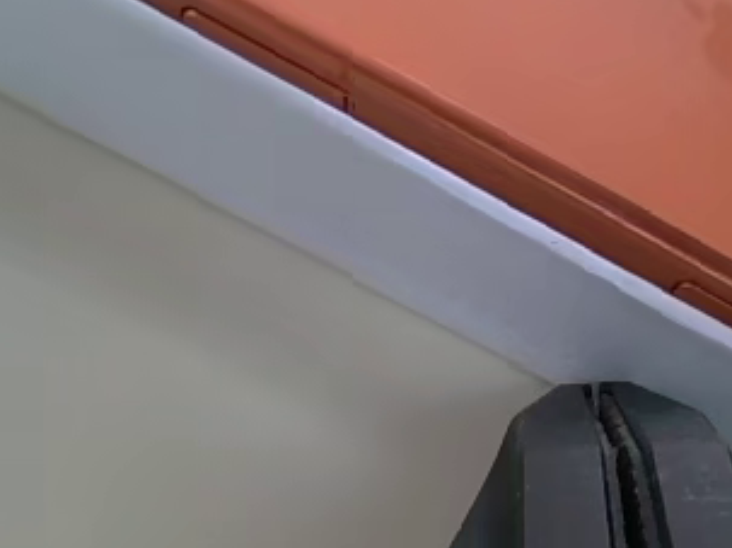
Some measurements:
> how far away is the point at (288, 385) from the camera in this shot
Report lengths in mm. Roughly is fine.
96 mm
> Guess how far the point at (288, 505) is from the lens. Report lengths in mm. Roughly is fine.
90 mm
> Along the viewing direction, how far away is the point at (42, 298) (mm)? Roughly is fine.
95 mm
> 53 mm: is the point at (440, 95) farther than that from the camera?
Yes
> please estimate depth for the point at (223, 32)
Report lengths in mm. Roughly is fine.
93 mm
> Tell me the distance from the camera to the point at (600, 32). Report lengths in mm. Roughly is fine.
105 mm
> Depth of the point at (88, 129) from the viewer (mm)? Roughly is fine.
102 mm
